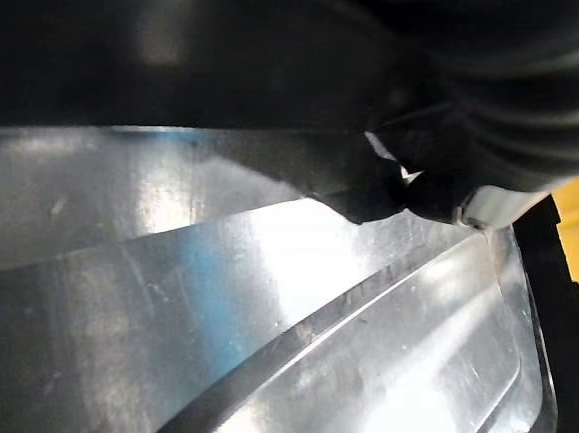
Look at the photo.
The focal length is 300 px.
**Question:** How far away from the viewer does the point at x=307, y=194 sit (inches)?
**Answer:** 3.1

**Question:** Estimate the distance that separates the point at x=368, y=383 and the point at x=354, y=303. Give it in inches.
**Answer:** 0.8

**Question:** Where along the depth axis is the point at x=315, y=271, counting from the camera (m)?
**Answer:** 0.075

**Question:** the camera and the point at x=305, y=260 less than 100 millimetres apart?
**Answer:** yes

